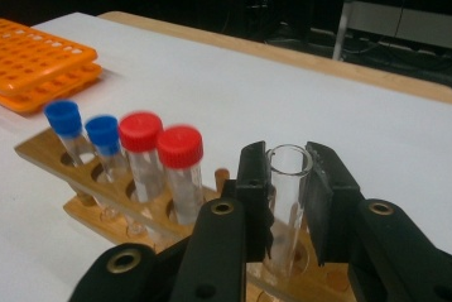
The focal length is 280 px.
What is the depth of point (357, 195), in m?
0.075
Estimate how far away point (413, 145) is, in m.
0.320
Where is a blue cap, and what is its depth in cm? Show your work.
Position in the image: (61, 110)
Edge pixels: (58, 101), (68, 137)
Apparent span = √((68 - 58)² + (137 - 101)²) = 37 px
Real span ≈ 2.1 cm
Distance from the camera = focal length × real span / apparent span = 280 × 2.1 / 37 = 15.9 cm
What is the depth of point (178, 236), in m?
0.142
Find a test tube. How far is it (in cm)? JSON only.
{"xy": [179, 144], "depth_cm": 12.2}
